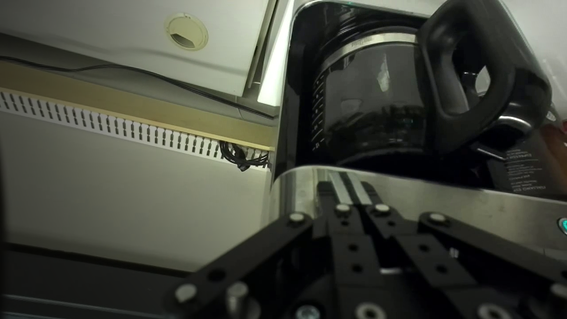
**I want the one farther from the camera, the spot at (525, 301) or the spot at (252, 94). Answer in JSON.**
{"answer": "spot at (252, 94)"}

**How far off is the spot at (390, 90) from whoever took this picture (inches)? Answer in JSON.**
{"answer_in": 11}

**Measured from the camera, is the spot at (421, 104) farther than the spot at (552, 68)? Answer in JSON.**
{"answer": false}

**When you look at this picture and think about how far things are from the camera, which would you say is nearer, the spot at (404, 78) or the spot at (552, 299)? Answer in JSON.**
{"answer": "spot at (552, 299)"}

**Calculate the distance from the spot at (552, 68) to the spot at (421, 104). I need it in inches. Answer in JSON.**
{"answer_in": 10}

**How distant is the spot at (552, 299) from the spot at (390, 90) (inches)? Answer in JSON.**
{"answer_in": 8}

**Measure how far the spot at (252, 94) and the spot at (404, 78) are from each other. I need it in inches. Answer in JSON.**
{"answer_in": 17}

